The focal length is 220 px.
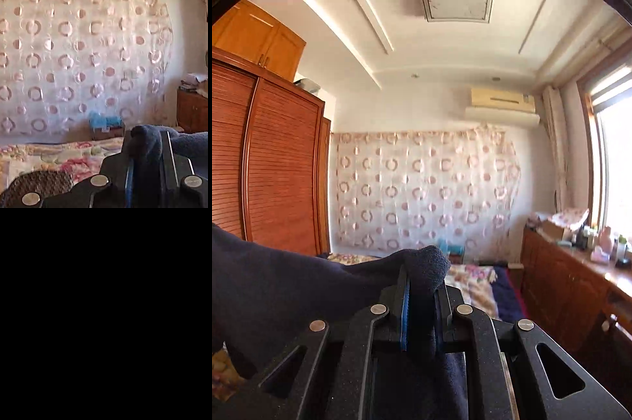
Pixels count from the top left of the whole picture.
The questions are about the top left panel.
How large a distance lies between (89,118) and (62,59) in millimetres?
631

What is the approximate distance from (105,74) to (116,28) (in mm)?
472

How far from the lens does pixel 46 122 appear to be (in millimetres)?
2144

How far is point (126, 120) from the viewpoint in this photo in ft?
7.614

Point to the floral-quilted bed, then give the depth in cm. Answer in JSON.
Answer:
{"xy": [44, 159], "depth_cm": 131.7}

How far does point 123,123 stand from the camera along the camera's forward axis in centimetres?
217.4

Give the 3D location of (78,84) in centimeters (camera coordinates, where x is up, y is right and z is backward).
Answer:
(18.8, -24.7, -215.4)

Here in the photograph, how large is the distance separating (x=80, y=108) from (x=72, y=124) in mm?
180

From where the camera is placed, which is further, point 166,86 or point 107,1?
point 166,86

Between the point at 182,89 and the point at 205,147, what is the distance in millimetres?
2330

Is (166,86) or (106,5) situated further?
(166,86)

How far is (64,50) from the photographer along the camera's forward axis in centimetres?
205.2

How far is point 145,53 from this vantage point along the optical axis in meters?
2.232

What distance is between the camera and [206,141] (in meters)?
0.156

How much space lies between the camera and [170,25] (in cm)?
223.0

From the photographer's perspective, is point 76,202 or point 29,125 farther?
point 29,125

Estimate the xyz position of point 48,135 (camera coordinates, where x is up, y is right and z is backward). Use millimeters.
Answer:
(-317, -552, -2170)

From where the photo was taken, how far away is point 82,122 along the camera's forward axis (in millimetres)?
2230
